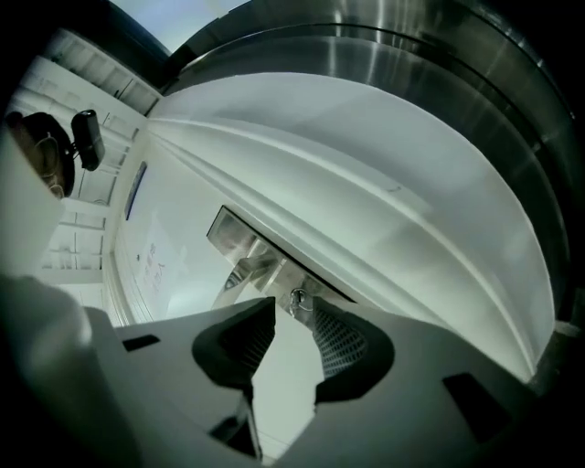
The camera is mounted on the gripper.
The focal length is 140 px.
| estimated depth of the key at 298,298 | 6.8 inches |
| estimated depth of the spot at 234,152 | 7.2 inches |
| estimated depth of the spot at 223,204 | 9.3 inches |
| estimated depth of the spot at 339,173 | 5.2 inches |
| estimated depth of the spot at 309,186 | 5.7 inches |
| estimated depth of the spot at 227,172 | 7.6 inches |
